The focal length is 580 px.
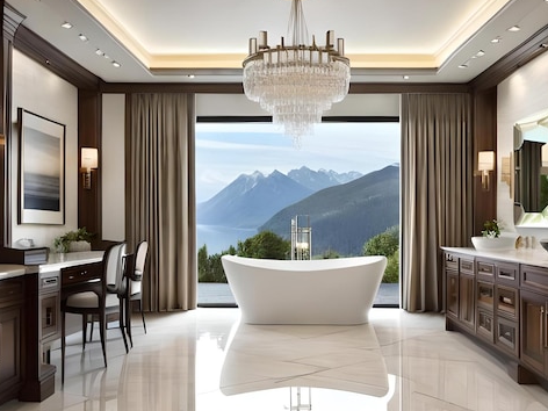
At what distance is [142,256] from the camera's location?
18.9 ft

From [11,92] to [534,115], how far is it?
457cm

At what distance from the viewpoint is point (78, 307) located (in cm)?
456

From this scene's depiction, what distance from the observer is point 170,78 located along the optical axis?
22.0 feet

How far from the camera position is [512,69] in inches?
232

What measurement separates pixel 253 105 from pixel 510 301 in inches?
163

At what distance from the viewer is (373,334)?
225 inches

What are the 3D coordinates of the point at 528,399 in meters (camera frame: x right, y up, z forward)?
(1.66, -1.27, 3.79)

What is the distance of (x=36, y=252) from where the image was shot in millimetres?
4000

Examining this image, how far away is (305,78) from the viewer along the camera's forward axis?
15.3 ft

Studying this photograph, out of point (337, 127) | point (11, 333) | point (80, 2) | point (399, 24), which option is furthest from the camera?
point (337, 127)

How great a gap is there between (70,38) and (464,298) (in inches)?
172

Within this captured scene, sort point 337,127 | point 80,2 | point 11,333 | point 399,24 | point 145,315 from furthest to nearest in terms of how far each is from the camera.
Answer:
1. point 337,127
2. point 145,315
3. point 399,24
4. point 80,2
5. point 11,333

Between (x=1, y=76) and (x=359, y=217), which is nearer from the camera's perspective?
(x=1, y=76)

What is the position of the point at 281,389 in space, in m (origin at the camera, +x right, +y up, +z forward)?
(0.05, -1.25, 3.92)

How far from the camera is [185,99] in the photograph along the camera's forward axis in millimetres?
7061

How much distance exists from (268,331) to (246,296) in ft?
1.63

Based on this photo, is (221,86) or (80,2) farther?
(221,86)

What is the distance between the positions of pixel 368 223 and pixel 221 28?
781 centimetres

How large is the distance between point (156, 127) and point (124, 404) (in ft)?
13.4

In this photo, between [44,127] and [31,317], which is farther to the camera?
[44,127]

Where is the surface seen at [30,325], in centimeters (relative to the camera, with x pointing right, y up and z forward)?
(-161, -79, 378)

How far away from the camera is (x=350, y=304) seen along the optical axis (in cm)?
616
